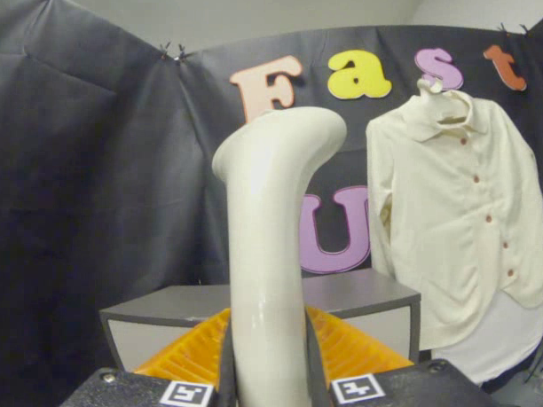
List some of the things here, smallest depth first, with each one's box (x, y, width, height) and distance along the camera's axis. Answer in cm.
1. purple letter: [300, 186, 70, 88]; 83.1 cm
2. purple letter: [414, 48, 49, 42]; 95.0 cm
3. yellow letter: [327, 50, 65, 49]; 97.2 cm
4. orange letter: [230, 56, 73, 66]; 98.5 cm

